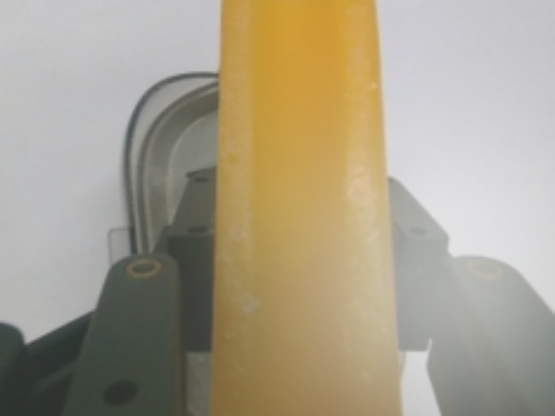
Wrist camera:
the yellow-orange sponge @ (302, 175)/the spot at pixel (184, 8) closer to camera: The yellow-orange sponge @ (302, 175)
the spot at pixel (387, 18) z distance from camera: 20.9 centimeters
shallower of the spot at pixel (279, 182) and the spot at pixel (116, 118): The spot at pixel (279, 182)
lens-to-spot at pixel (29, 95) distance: 18.4 centimeters
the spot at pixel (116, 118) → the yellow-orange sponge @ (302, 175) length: 13.9 centimeters
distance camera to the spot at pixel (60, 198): 17.9 centimeters
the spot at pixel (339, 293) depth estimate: 7.3 centimeters
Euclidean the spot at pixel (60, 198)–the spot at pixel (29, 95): 4.9 centimeters
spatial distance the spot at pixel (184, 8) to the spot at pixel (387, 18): 9.9 centimeters
